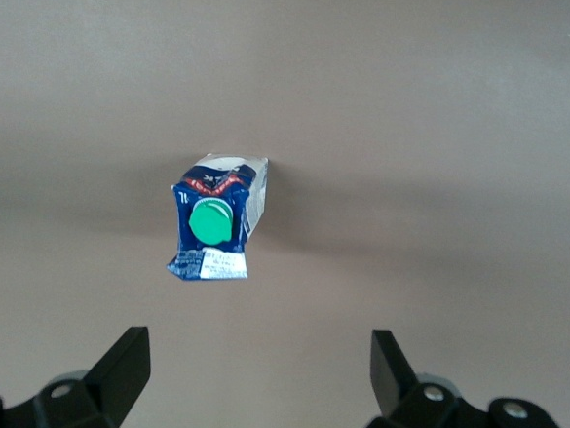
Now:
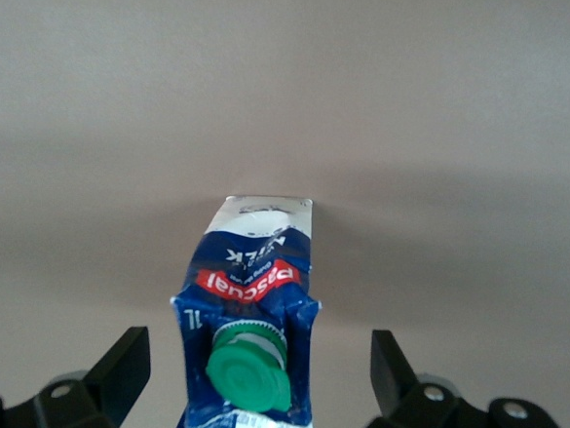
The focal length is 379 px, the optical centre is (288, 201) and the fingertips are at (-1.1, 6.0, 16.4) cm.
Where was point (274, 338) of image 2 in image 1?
[225, 207]
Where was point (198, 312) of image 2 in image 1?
[185, 194]
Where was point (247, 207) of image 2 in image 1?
[219, 156]
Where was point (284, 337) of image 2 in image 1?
[230, 208]
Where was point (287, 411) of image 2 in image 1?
[230, 241]
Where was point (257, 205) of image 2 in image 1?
[227, 156]
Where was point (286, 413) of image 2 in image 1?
[230, 243]
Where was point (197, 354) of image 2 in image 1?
[184, 215]
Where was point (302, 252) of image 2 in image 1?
[248, 175]
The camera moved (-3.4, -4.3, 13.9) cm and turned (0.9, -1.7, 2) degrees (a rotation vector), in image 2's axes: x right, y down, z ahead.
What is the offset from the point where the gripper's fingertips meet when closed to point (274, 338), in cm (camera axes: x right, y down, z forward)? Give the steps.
In image 1: (225, 207)
Lens distortion: small
Corrected for the turn = (225, 207) rotated by (-0.9, 1.7, -2) degrees = (237, 215)
Shift in y = 215 - 338 = -123 px
Pixels from centre = 215 - 201 = 14 px
Depth = (focal length × move down - pixels from centre × move ahead) / shift = (379 × (-4.3) - 14 × 13.9) / (-123) = (-1629.7 - 194.6) / (-123) = -1824.3 / (-123) = 14.8 cm
Right of the camera = (x - centre x) × depth / focal length = (274 - 288) × 14.8 / 379 = -0.5 cm
Down from the camera = (y - centre y) × depth / focal length = (338 - 201) × 14.8 / 379 = 5.3 cm
Offset = (right, down, depth) - fingertips = (-0.5, 5.3, 14.8) - (-1.1, 6.0, 16.4) = (0.6, -0.7, -1.6) cm
Would closing now pinch that exact spot? yes
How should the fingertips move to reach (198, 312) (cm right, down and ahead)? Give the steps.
In image 1: (185, 194)
Lens distortion: small
Corrected for the turn = (185, 194) rotated by (-0.9, 1.7, -2) degrees = (197, 203)
Shift in y = 203 - 312 = -109 px
Pixels from centre = 203 - 201 = 2 px
Depth = (focal length × move down - pixels from centre × move ahead) / shift = (379 × (-4.3) - 2 × 13.9) / (-109) = (-1629.7 - 27.8) / (-109) = -1657.5 / (-109) = 15.2 cm
Right of the camera = (x - centre x) × depth / focal length = (198 - 288) × 15.2 / 379 = -3.6 cm
Down from the camera = (y - centre y) × depth / focal length = (312 - 201) × 15.2 / 379 = 4.5 cm
Offset = (right, down, depth) - fingertips = (-3.6, 4.5, 15.2) - (-1.1, 6.0, 16.4) = (-2.5, -1.5, -1.2) cm
Would closing now pinch that exact spot? maybe
